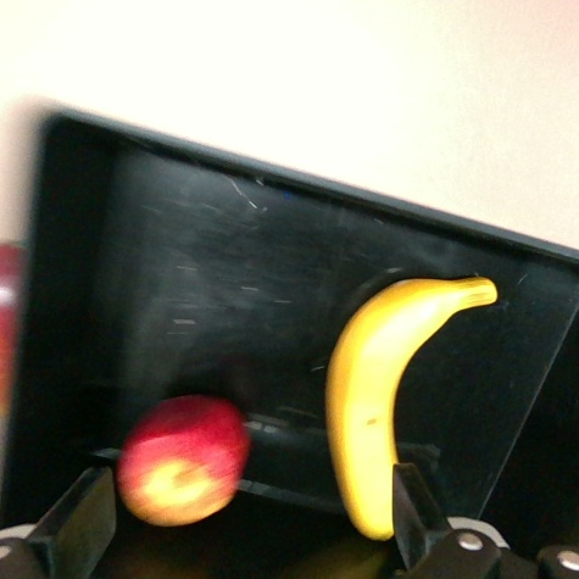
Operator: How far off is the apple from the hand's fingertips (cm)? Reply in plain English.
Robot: roughly 11.2 cm
